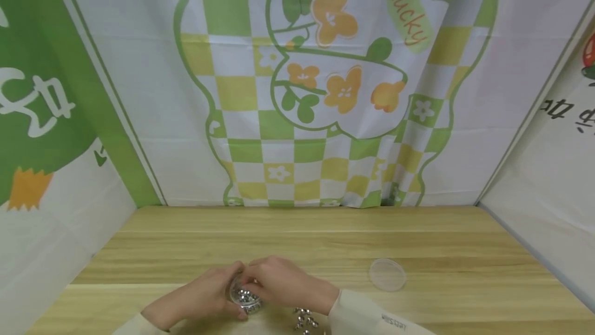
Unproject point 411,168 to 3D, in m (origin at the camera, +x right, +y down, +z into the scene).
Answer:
(0.279, 0.004, 0.595)

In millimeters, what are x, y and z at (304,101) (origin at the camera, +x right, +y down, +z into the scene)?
(-1, -145, 460)

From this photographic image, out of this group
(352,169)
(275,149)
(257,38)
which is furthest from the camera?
(352,169)

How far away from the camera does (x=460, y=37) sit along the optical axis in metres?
0.42

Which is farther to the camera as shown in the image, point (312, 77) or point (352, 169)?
point (352, 169)

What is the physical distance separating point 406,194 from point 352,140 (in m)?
0.26

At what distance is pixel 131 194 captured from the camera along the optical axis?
24.92 inches

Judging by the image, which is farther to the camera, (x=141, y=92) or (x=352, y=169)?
(x=352, y=169)

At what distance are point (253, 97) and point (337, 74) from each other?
0.558 ft

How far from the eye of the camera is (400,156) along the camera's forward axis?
619 mm

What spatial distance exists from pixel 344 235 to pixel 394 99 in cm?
36.3

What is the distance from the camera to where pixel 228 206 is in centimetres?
66.3

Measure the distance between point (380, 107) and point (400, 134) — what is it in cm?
16.6

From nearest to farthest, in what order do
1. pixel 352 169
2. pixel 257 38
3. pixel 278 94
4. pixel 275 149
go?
pixel 257 38, pixel 278 94, pixel 275 149, pixel 352 169

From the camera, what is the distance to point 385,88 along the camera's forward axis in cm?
45.4

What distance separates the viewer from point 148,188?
0.63m

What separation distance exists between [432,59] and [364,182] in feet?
1.10

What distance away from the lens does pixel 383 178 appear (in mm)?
638

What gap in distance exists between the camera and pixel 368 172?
1.908 ft

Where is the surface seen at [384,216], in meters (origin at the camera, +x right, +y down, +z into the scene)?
(0.222, 0.152, 0.632)

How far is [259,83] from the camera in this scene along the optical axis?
440mm

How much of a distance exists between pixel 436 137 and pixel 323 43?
0.35 meters

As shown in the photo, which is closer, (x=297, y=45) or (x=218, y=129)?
(x=297, y=45)
